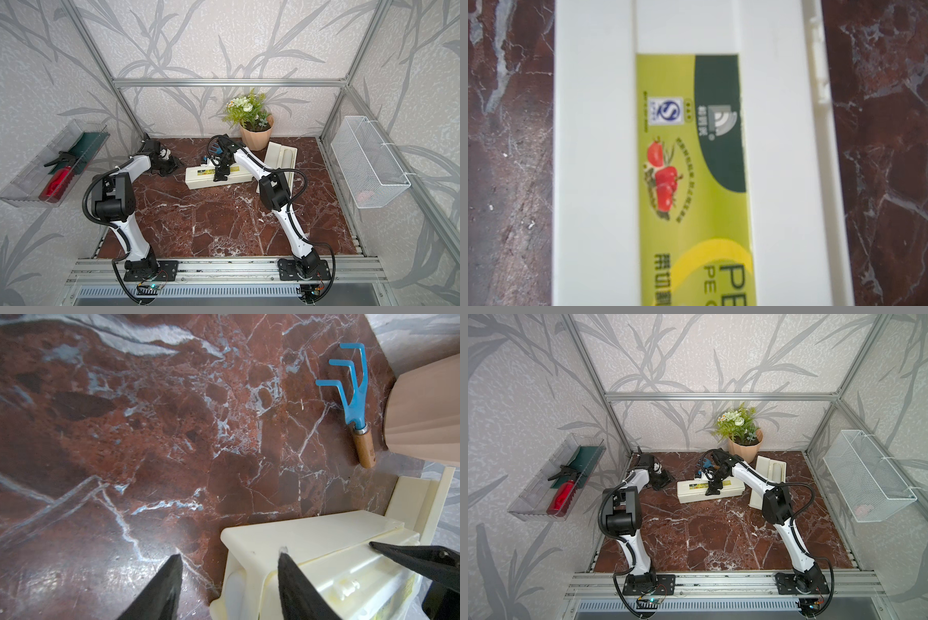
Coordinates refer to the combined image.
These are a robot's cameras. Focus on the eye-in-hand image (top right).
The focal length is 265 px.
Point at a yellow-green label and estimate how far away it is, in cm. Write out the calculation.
Pixel: (695, 224)
Edge pixels: (640, 233), (749, 230)
Apparent span = √((749 − 640)² + (233 − 230)²) = 109 px
Actual span ≈ 3.1 cm
Depth = focal length × actual span ÷ apparent span = 265 × 3.1 ÷ 109 = 7.5 cm
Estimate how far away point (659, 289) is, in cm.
7.3
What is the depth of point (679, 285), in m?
0.07
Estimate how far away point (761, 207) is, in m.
0.08
